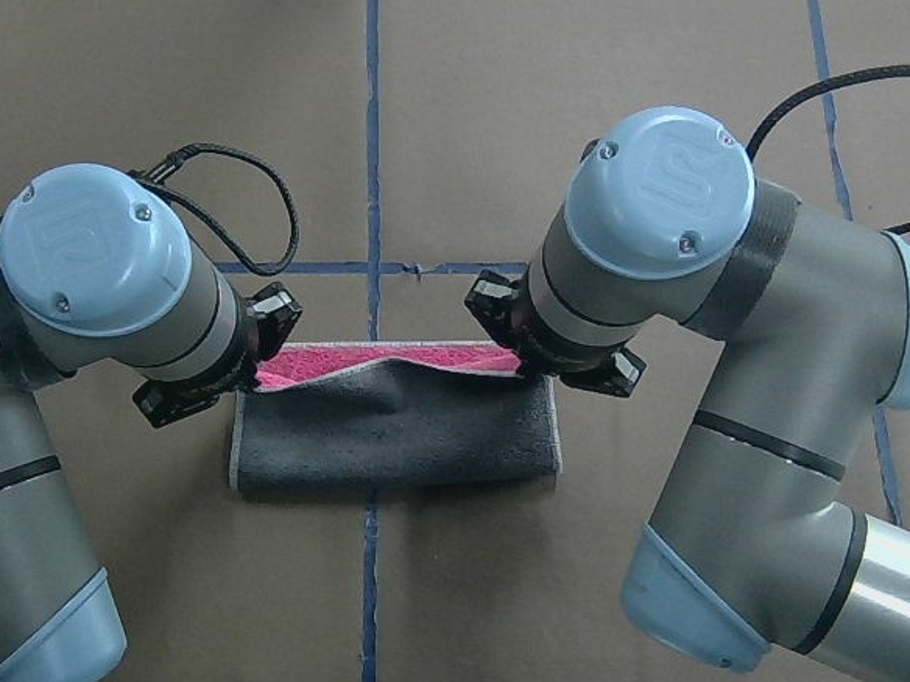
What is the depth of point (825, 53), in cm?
97.7
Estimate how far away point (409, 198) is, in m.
0.923
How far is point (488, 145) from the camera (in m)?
0.939
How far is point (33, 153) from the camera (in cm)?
93.3
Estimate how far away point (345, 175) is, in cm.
92.8
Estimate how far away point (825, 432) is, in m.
0.501
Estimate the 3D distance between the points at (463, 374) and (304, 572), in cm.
19.2
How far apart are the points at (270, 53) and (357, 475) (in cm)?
40.4
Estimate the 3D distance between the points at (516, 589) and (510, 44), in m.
0.492
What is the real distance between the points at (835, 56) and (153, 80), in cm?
60.9
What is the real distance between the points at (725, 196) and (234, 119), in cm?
56.8
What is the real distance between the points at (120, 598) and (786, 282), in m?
0.524
